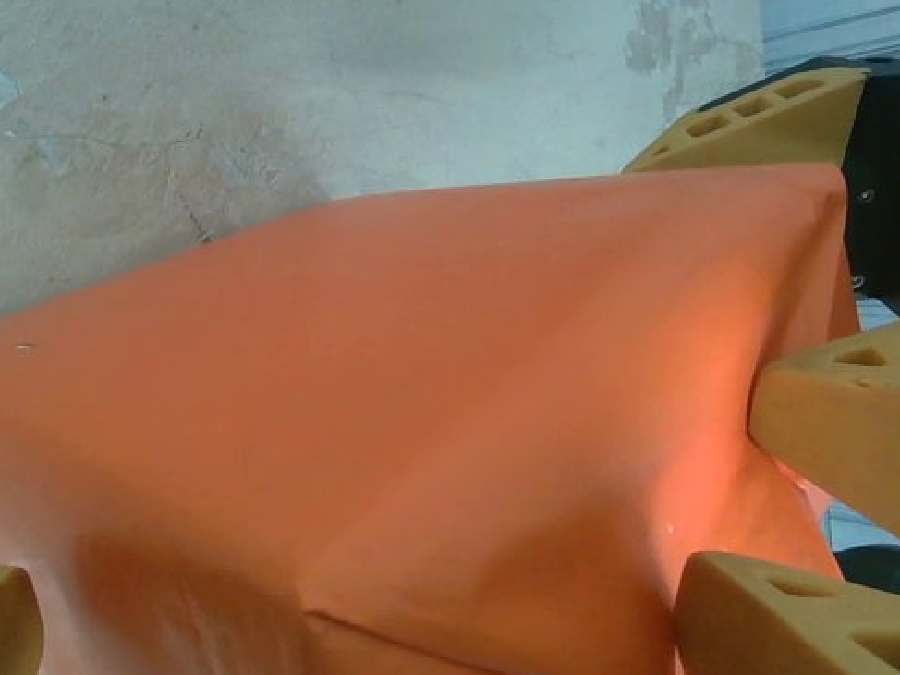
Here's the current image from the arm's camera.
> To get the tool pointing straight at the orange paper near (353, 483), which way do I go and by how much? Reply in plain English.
0.000 m to the right and 0.025 m up should do it.
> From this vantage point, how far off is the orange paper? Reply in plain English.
It's 0.074 m away.
